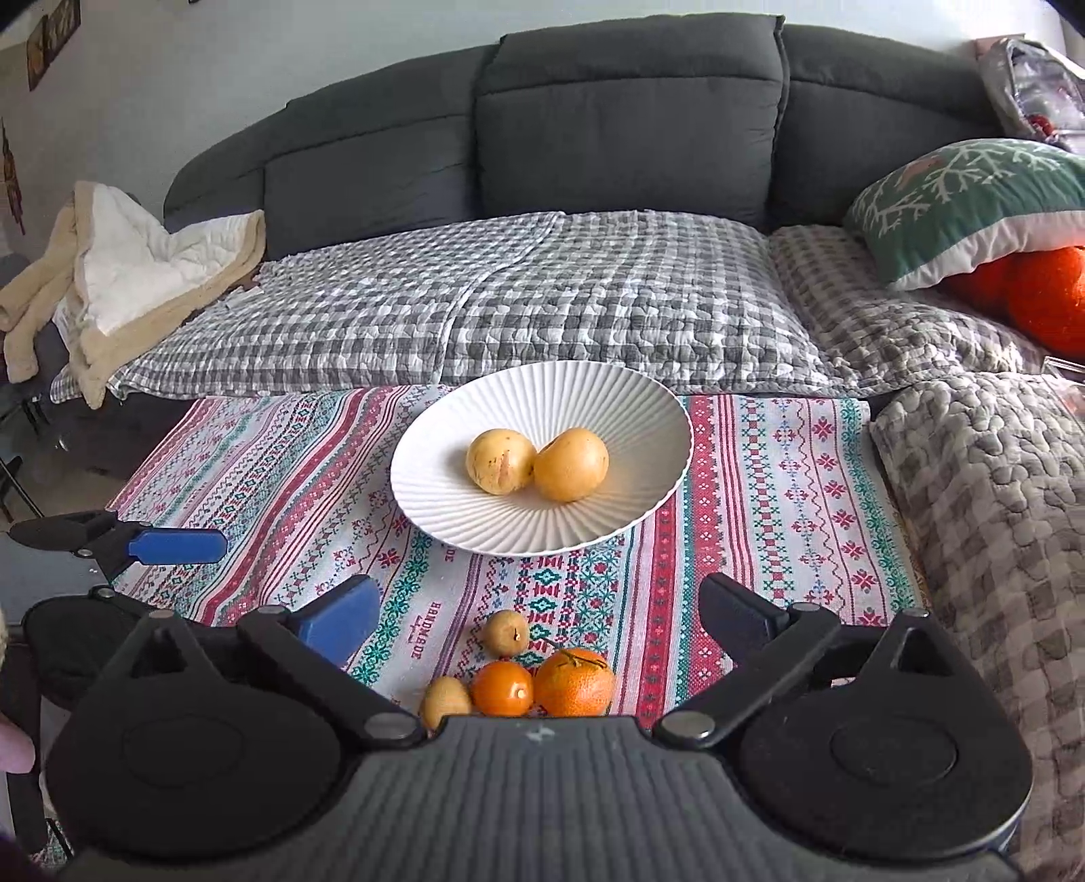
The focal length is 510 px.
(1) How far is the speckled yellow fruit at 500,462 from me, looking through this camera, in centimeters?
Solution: About 33.6 centimeters.
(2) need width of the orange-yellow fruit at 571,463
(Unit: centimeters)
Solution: About 5.3 centimeters.
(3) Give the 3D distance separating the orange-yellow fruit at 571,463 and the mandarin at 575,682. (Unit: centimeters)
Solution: About 14.6 centimeters.
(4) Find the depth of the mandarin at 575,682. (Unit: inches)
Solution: About 8.5 inches.
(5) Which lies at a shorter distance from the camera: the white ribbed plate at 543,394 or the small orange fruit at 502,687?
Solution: The small orange fruit.
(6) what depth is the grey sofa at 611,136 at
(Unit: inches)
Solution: About 29.0 inches.
